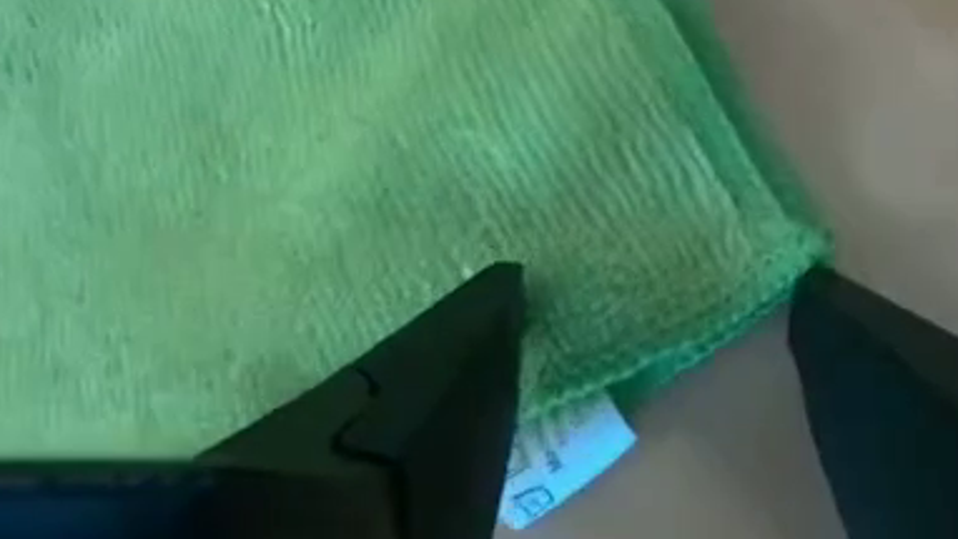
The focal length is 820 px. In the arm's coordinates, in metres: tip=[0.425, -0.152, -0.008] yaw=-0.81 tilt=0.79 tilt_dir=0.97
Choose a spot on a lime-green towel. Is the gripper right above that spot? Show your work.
Lime-green towel: pixel (252, 48)
Spot straight below the gripper: (680, 314)
Offset right in the image ≈ -0.073 m
Offset up in the image ≈ 0.051 m
Image right, in the arm's axes = (cos(yaw), sin(yaw)) = (cos(-0.81), sin(-0.81)) = (0.689, -0.724)
Image up, in the arm's axes = (-sin(yaw), cos(yaw)) = (0.724, 0.689)
Move = offset right × image right + offset up × image up = -0.073 × (0.689, -0.724) + 0.051 × (0.724, 0.689) = (-0.013, 0.088) m
Goal = tip + move = (0.425, -0.152) + (-0.013, 0.088) = (0.412, -0.064) m
Length of the move = √((-0.013)² + 0.088²) = 0.089 m
Lined up (within 0.02 m)? 0.089 ≥ 0.02, so no
